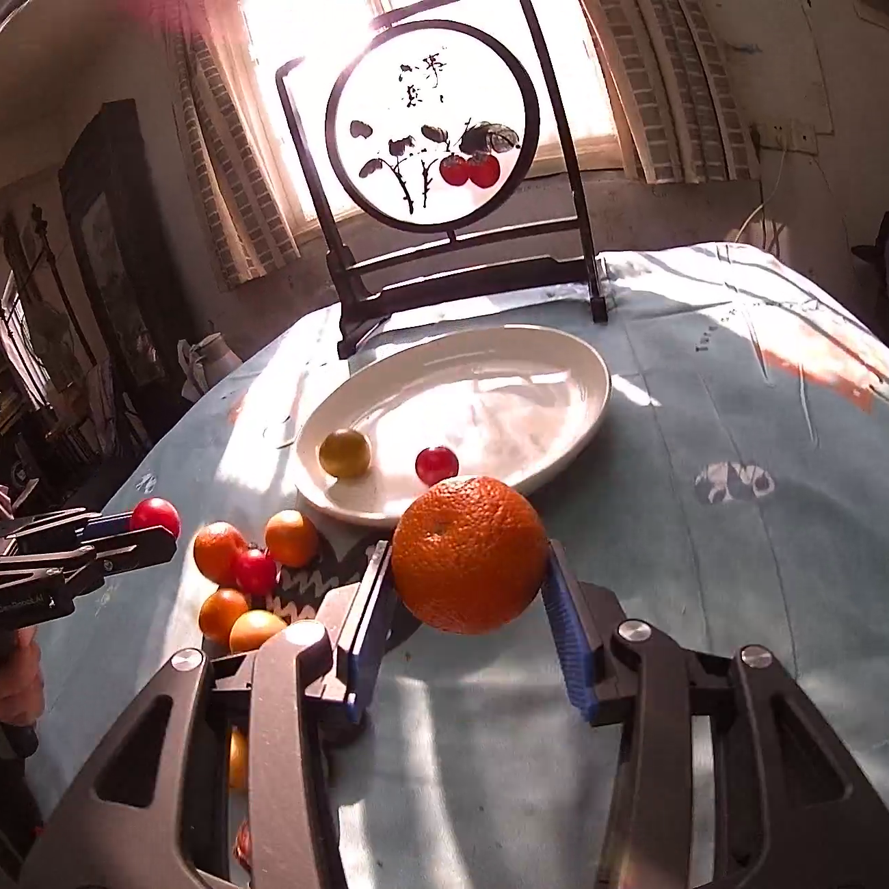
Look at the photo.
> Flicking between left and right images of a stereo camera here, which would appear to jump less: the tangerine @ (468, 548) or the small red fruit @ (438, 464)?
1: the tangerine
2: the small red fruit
2
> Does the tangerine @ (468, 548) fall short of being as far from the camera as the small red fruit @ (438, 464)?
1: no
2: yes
2
